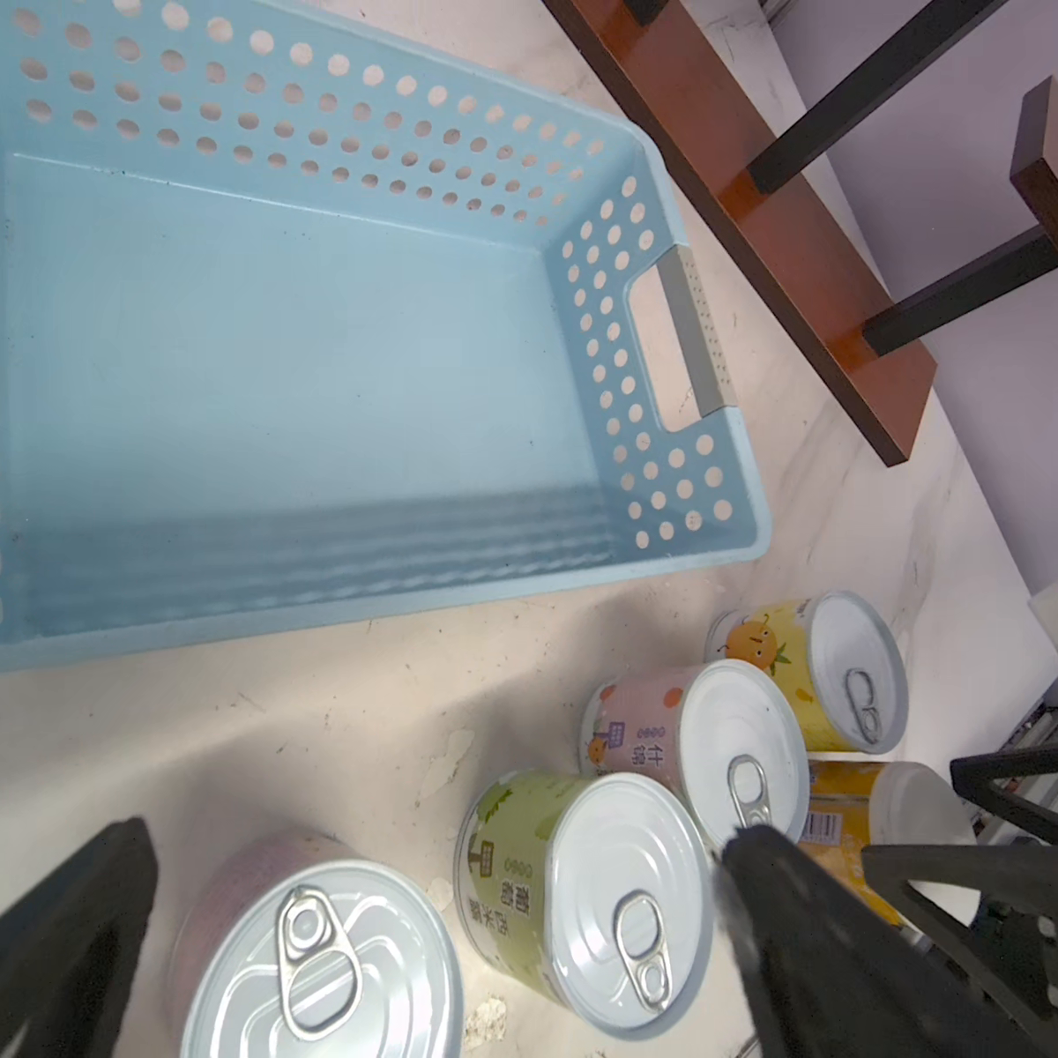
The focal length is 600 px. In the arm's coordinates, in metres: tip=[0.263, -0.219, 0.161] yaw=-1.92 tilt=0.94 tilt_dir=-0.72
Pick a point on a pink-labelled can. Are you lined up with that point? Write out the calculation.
Pink-labelled can: at (698, 725)
Where the gripper would land if lowered vertically: (268, 814)
Gap right in the picture: about 0.155 m
Gap up in the picture: about 0.030 m
Picture right, in the arm's axes = (cos(yaw), sin(yaw)) = (cos(-1.92), sin(-1.92)) = (-0.342, -0.940)
Picture up, in the arm's axes = (-sin(yaw), cos(yaw)) = (0.940, -0.342)
Move = gap right * picture right + gap up * picture up = 0.155 * (-0.342, -0.940) + 0.030 * (0.940, -0.342) = (-0.025, -0.156) m
Goal = tip + move = (0.263, -0.219) + (-0.025, -0.156) = (0.238, -0.375) m
Distance to move = sqrt((-0.025)^2 + (-0.156)^2) = 0.158 m
Lined up (within 0.02 m)? 0.158 >= 0.02, so no
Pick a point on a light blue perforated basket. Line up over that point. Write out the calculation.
Light blue perforated basket: at (251, 383)
Where the gripper would land if lowered vertically: (268, 814)
Gap right in the picture: about -0.027 m
Gap up in the picture: about 0.158 m
Picture right, in the arm's axes = (cos(yaw), sin(yaw)) = (cos(-1.92), sin(-1.92)) = (-0.342, -0.940)
Picture up, in the arm's axes = (-sin(yaw), cos(yaw)) = (0.940, -0.342)
Move = gap right * picture right + gap up * picture up = -0.027 * (-0.342, -0.940) + 0.158 * (0.940, -0.342) = (0.158, -0.029) m
Goal = tip + move = (0.263, -0.219) + (0.158, -0.029) = (0.421, -0.248) m
Distance to move = sqrt(0.158^2 + (-0.029)^2) = 0.161 m
Lined up to begin with (within 0.02 m)? 0.161 >= 0.02, so no
